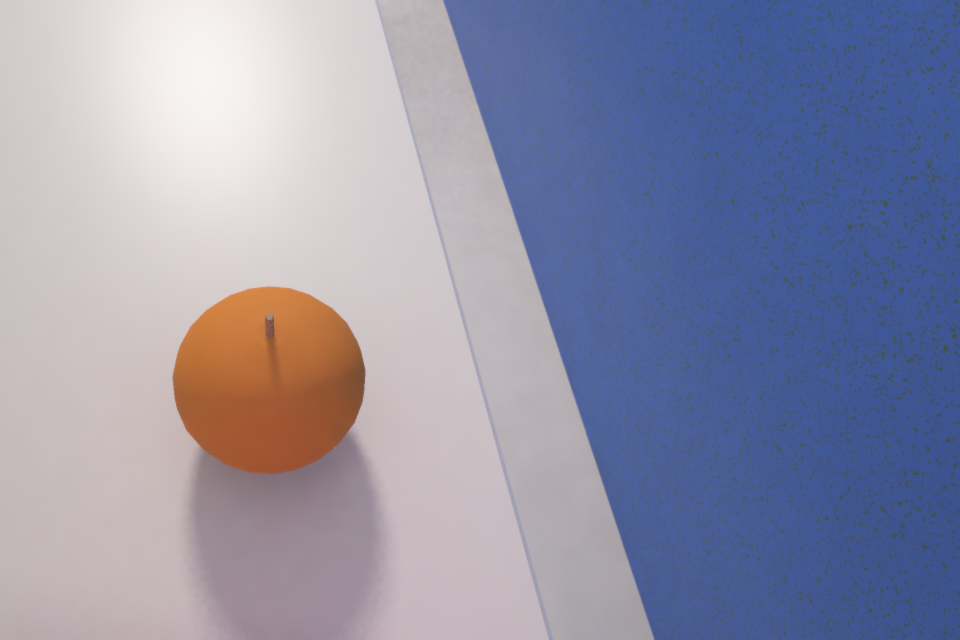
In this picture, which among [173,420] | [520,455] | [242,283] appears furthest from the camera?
[520,455]

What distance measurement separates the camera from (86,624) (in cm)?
25.6

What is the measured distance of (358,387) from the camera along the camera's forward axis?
0.893 feet

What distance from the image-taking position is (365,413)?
309 millimetres

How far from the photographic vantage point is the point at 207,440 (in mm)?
259

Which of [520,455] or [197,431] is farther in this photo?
[520,455]

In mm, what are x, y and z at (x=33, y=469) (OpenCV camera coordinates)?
(-143, 48, 277)

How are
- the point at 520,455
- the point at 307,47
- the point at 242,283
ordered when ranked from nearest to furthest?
the point at 242,283 → the point at 307,47 → the point at 520,455

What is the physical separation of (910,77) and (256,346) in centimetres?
42.7

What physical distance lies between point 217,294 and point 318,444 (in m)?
0.09

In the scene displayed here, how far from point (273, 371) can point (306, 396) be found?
0.01m

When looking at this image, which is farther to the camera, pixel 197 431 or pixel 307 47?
pixel 307 47

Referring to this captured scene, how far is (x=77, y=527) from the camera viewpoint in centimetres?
27.0

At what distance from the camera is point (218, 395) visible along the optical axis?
0.25 meters

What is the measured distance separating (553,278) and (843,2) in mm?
565

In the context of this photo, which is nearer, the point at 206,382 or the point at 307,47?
the point at 206,382

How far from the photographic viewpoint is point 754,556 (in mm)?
711

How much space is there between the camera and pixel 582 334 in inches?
39.59

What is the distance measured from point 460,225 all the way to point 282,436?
92.2 cm

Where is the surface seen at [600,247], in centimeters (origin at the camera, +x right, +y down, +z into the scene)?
(13.0, -7.8, 93.3)

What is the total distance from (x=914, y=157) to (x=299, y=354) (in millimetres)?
409

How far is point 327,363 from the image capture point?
0.853 ft

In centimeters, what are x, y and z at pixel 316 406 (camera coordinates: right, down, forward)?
(-4.8, 2.6, 25.7)
